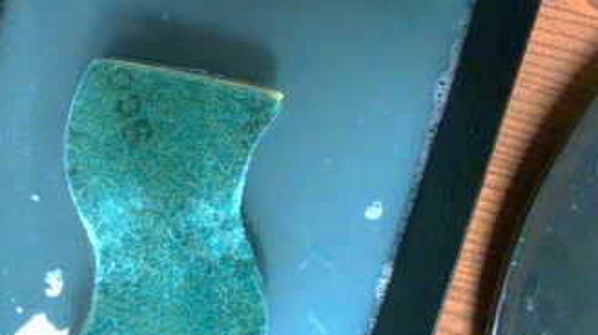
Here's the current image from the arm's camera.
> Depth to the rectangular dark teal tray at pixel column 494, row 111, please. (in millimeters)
227 millimetres
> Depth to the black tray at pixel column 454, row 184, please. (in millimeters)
235 millimetres
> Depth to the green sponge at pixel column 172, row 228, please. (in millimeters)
200 millimetres
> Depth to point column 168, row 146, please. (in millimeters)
195 millimetres
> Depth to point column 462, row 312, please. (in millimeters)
257 millimetres
